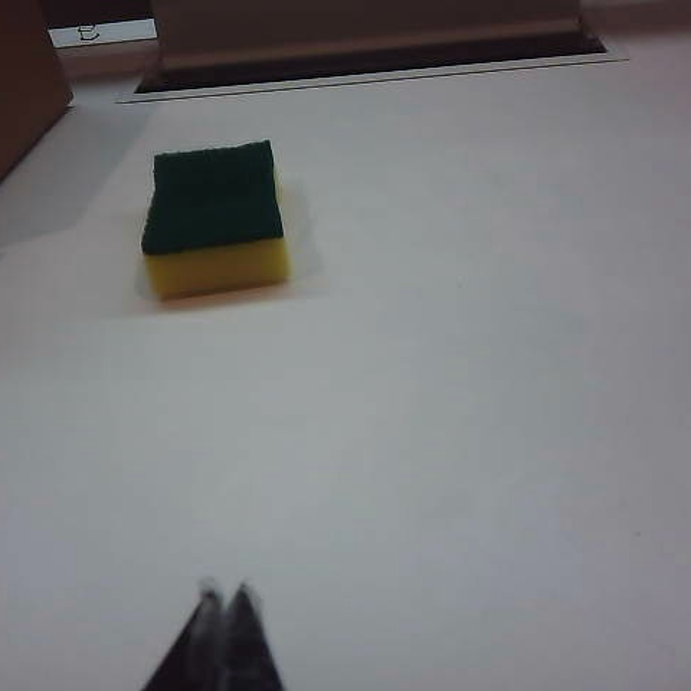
**In this image, is the sponge at pixel column 215, row 229 less than 20 cm from the tips of the fingers? Return a boolean.**
False

